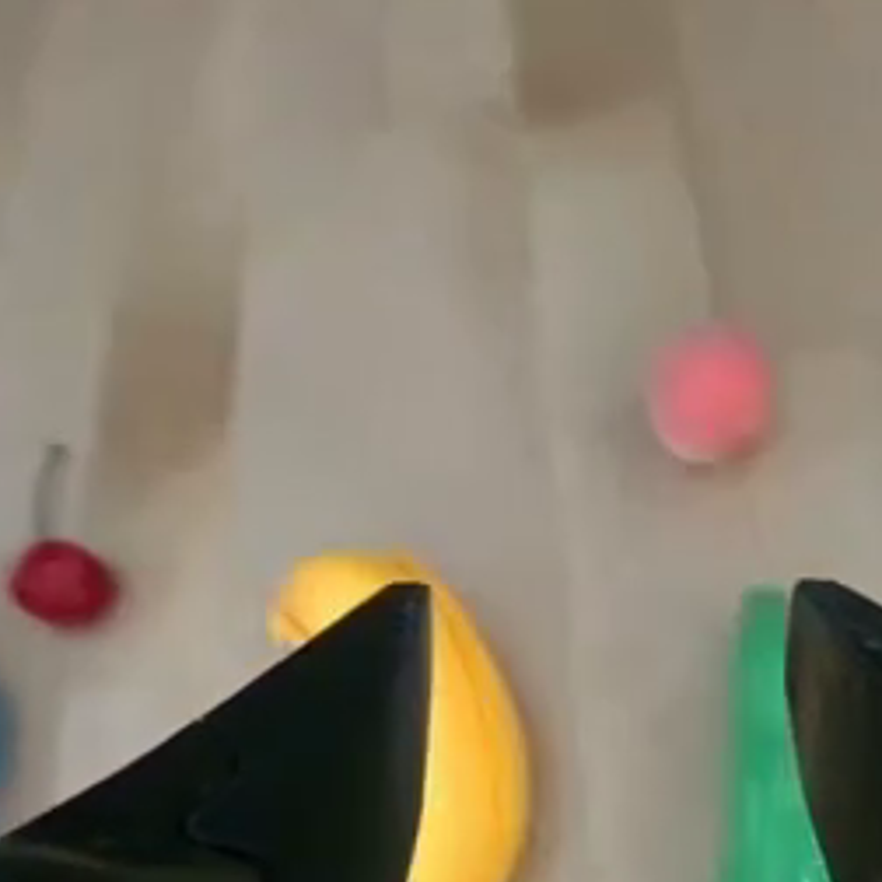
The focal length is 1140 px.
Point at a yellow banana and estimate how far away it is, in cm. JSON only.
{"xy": [460, 782], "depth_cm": 23.2}
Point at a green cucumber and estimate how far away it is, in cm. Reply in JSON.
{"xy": [771, 848], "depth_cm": 21.0}
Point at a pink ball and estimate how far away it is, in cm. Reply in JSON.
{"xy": [708, 400], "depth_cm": 26.5}
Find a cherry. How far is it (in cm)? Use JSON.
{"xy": [61, 586], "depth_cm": 29.9}
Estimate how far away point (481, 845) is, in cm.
23.0
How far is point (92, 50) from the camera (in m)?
0.438
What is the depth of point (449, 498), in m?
0.296
